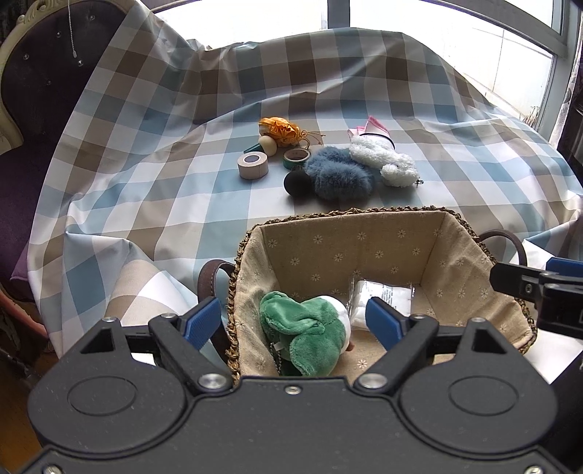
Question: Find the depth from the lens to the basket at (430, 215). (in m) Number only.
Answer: 0.272

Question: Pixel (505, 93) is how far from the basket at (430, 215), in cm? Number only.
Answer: 331.8

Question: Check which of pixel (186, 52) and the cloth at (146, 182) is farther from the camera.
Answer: pixel (186, 52)

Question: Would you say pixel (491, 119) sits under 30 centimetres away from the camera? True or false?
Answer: False

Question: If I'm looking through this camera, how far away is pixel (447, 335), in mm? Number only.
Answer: 83

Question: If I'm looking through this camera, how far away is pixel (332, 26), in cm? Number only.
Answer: 61.5

